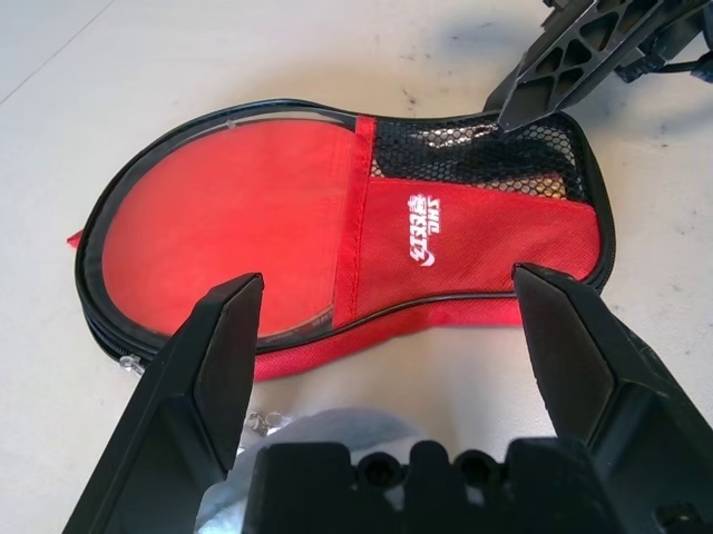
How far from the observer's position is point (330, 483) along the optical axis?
6.1cm

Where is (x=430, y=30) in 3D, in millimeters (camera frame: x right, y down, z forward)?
(59, -191, 351)

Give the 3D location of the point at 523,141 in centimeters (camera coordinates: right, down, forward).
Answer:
(9.2, -7.0, 24.3)

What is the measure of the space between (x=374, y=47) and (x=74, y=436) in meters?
0.327

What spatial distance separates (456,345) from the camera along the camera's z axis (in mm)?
207

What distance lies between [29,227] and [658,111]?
0.406 meters

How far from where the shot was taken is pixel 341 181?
0.250 meters

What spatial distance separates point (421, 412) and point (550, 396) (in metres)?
0.100

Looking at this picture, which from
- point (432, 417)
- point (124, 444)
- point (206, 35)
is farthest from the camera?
point (206, 35)

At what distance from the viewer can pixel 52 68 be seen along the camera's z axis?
0.394m

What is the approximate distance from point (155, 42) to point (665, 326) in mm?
444

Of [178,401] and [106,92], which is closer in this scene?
[178,401]

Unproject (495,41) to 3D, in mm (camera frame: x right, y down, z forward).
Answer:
(105, -173, 332)

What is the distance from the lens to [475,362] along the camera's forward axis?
20.1cm

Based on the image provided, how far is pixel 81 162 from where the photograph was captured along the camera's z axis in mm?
315

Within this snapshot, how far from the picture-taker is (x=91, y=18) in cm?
43.8

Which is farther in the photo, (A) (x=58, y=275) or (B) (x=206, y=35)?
(B) (x=206, y=35)

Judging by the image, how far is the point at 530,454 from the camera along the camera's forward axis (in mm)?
63

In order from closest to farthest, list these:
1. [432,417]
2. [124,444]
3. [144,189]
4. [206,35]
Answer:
[124,444] → [432,417] → [144,189] → [206,35]

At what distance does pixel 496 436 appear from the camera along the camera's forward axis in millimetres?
183

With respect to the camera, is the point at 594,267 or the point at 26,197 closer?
the point at 594,267

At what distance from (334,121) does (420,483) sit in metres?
0.253

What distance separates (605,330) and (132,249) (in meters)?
0.241
